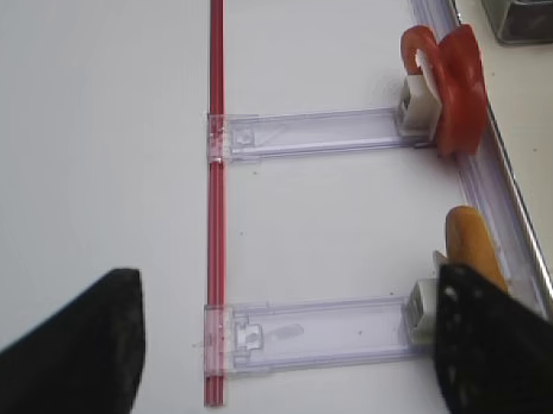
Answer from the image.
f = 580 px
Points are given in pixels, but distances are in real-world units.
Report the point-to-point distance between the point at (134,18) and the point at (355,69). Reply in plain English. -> Around 6.3 inches.
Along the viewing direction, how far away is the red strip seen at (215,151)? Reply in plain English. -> Depth: 13.9 inches.
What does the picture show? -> A pale surface with a long red strip, clear plastic rails with white blocks, and red and orange pieces on the right, seen past two blurry dark gripper fingers.
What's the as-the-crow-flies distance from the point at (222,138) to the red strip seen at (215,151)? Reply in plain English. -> Around 0.4 inches, point to point.
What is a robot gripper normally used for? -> It is used to grasp, hold and move objects.
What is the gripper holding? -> Nothing that can be seen
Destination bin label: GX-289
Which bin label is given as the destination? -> GX-289
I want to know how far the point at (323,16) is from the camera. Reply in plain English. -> I'd estimate 16.0 inches.
